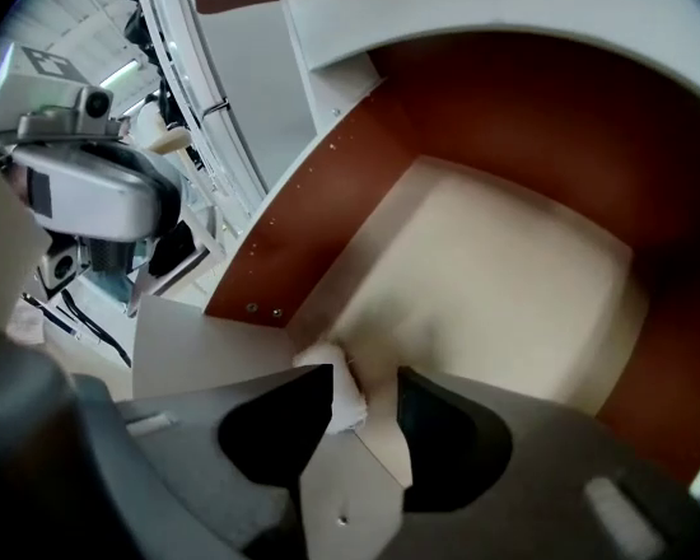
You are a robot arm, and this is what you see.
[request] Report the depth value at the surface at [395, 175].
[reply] 187 mm.
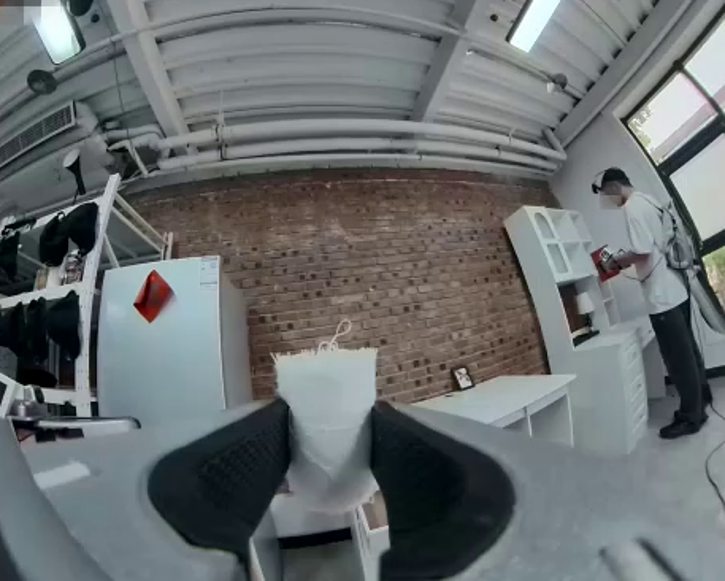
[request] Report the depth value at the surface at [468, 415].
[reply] 963 mm.
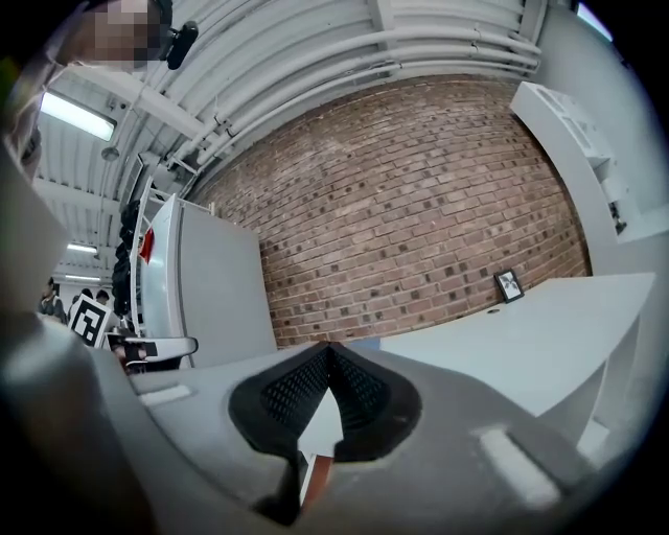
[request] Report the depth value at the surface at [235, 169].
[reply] 1228 mm.
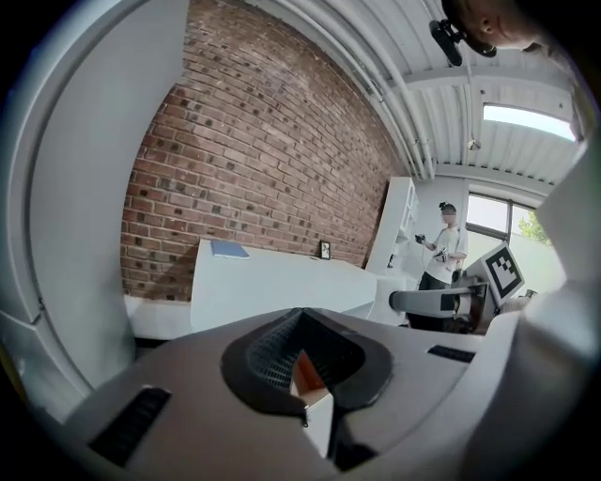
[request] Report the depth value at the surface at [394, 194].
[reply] 1434 mm.
